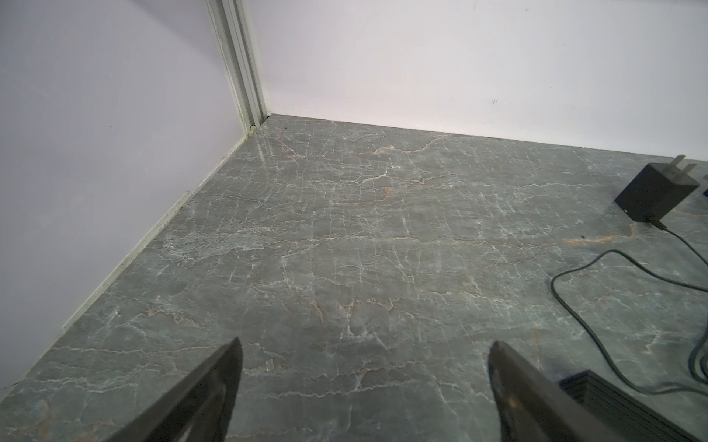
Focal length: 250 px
gripper pushed 40 mm where it points... still short of the black switch? Answer in JSON.
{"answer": false}

Tell me the sideways distance I'd have to cover to line up with the black switch. Use mm. A rough figure will do. Answer in JSON. Use signs: + is right.
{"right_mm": 144}

How much up-down offset separates the black switch from the TCP's approach line in the tool frame? Use mm. A rough figure will do. Answer in JSON. Use signs: + is down.
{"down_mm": 63}

